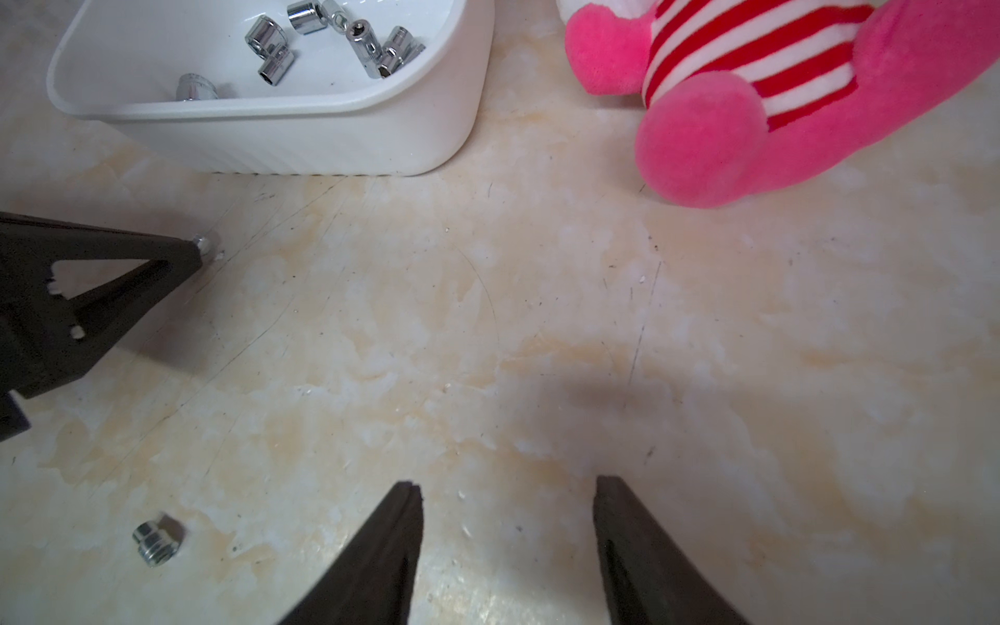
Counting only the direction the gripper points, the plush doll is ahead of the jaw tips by 6.6 centimeters.
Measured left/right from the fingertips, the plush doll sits 8.2 centimeters to the right.
